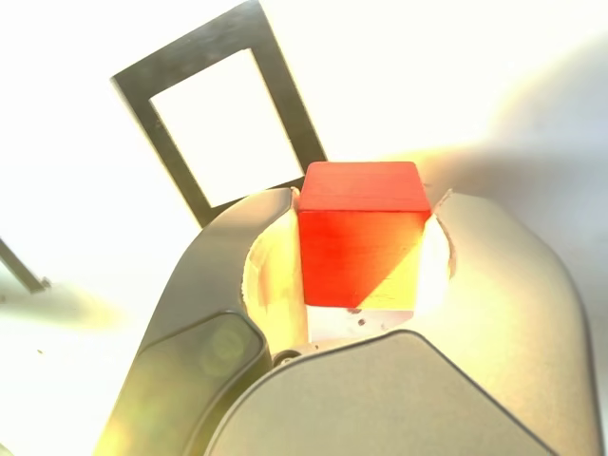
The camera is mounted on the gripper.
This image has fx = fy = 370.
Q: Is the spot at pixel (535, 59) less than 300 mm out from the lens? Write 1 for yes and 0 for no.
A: 1
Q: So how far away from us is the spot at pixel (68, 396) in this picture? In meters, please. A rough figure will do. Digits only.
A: 0.39
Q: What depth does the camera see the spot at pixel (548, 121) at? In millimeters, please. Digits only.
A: 166
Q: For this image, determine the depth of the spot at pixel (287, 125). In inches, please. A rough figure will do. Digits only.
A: 8
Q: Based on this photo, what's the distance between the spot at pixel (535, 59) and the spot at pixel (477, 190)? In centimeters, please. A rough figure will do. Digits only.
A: 6
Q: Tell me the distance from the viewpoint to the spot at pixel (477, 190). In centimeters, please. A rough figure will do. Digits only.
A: 19
